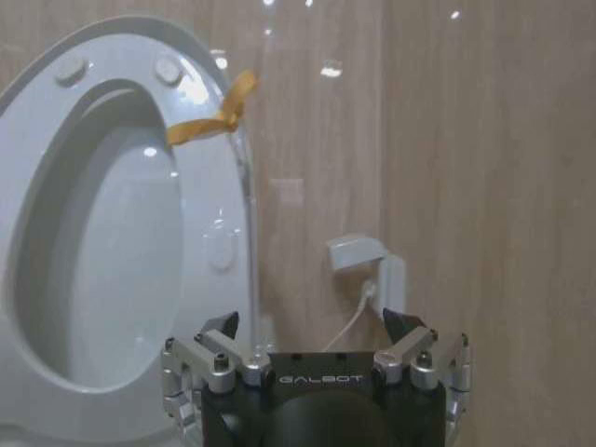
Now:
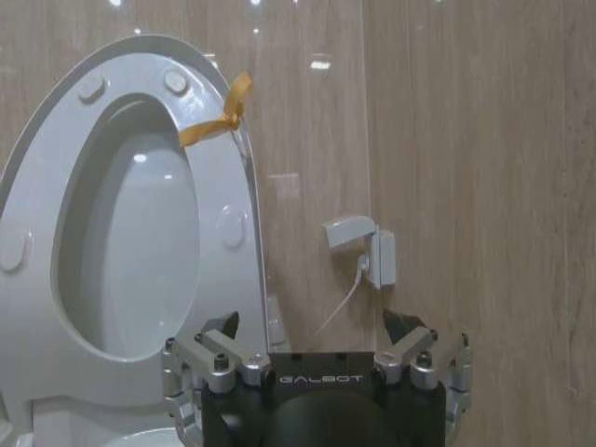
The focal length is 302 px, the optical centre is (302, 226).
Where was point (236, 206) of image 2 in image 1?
[229, 221]
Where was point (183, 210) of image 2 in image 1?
[170, 218]
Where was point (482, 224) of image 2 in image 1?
[518, 269]
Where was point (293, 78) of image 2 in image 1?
[302, 81]
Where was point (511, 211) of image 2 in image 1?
[560, 259]
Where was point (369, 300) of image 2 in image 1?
[373, 329]
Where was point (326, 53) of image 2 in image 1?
[339, 58]
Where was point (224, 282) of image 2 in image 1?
[209, 311]
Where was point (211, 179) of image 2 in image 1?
[201, 186]
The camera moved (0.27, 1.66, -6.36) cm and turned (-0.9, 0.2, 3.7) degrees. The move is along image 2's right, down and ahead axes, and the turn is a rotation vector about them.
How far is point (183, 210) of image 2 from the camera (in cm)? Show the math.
In image 1: (170, 218)
Lens distortion: small
Without the rotation = (170, 218) rotated by (0.9, -0.2, -3.7) degrees = (168, 222)
Disparity in x = 168 - 183 = -15 px
Pixels from centre = 168 - 302 = -134 px
Depth = (focal length × move right - pixels from centre × move ahead) / disparity = (302 × 0.27 - (-134) × (-6.36)) / (-15) = (81.54 - 852.24) / (-15) = -770.7 / (-15) = 51.4 cm
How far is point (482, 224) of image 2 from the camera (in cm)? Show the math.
In image 1: (518, 269)
Lens distortion: small, but non-square pixels can throw off triangulation
Depth by eye ≈ 40.3 cm
